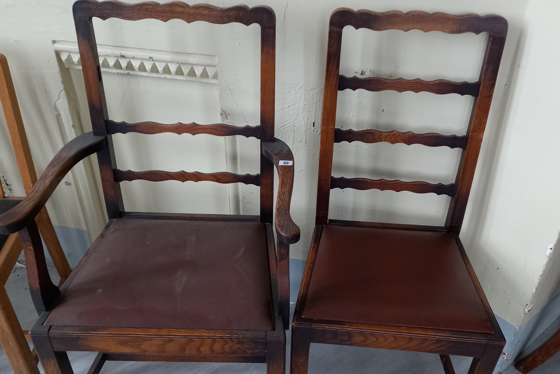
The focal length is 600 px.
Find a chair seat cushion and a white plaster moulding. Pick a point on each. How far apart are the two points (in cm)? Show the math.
Chair seat cushion: pixel (172, 278), depth ≈ 137.1 cm
White plaster moulding: pixel (143, 62), depth ≈ 158.7 cm
Difference in the image plane ≈ 56.9 cm
Depth difference = 158.7 − 137.1 = 21.6 cm
Total distance = √(difference in the image plane² + depth difference²) = √(56.9² + 21.6²) = 60.9 cm
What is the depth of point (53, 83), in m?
1.667
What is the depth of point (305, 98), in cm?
161.3
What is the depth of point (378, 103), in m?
1.588
